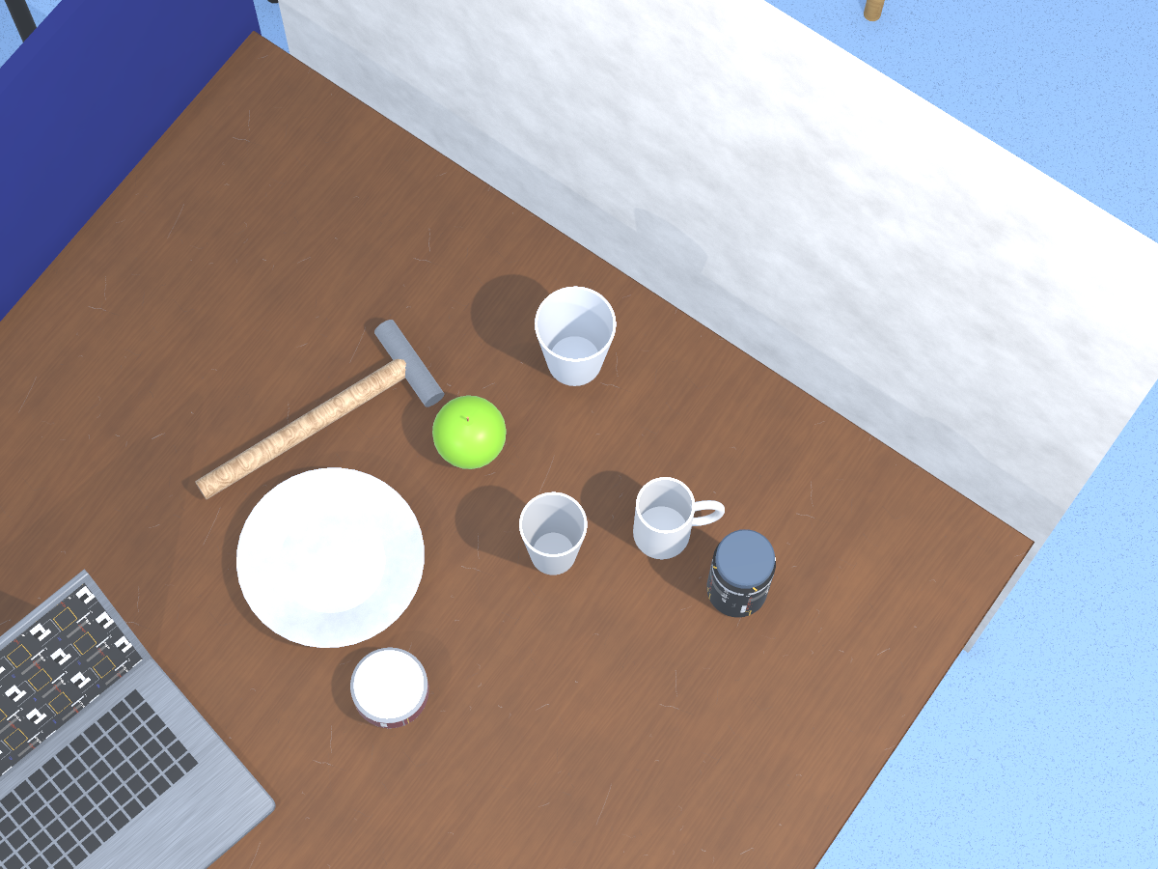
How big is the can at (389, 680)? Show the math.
Actual span ≈ 8.7 cm
Edges: (389, 648), (389, 727)
Apparent span = 727 − 648 = 79 px
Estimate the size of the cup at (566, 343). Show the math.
Actual span ≈ 10.9 cm
Edges: (553, 376), (589, 289)
Apparent span = √((589 − 553)² + (376 − 289)²) = 94 px
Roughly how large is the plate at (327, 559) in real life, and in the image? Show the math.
Actual span ≈ 21.0 cm
Edges: (264, 623), (396, 491)
Apparent span = √((396 − 264)² + (623 − 491)²) = 187 px
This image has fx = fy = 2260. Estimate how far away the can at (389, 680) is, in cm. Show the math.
Depth = focal length × actual span ÷ apparent span = 2260 × 8.7 ÷ 79 = 248.9 cm
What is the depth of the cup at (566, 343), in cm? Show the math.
Depth = focal length × actual span ÷ apparent span = 2260 × 10.9 ÷ 94 = 262.1 cm
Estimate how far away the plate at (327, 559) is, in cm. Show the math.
Depth = focal length × actual span ÷ apparent span = 2260 × 21.0 ÷ 187 = 253.8 cm
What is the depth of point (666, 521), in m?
2.583
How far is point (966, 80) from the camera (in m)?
3.575
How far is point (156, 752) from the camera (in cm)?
247.8
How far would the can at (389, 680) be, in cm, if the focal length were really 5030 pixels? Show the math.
Depth = focal length × actual span ÷ apparent span = 5030 × 8.7 ÷ 79 = 553.9 cm
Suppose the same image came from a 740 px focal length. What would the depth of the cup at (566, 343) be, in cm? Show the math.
Depth = focal length × actual span ÷ apparent span = 740 × 10.9 ÷ 94 = 85.8 cm
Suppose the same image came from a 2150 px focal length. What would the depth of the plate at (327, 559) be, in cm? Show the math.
Depth = focal length × actual span ÷ apparent span = 2150 × 21.0 ÷ 187 = 241.4 cm
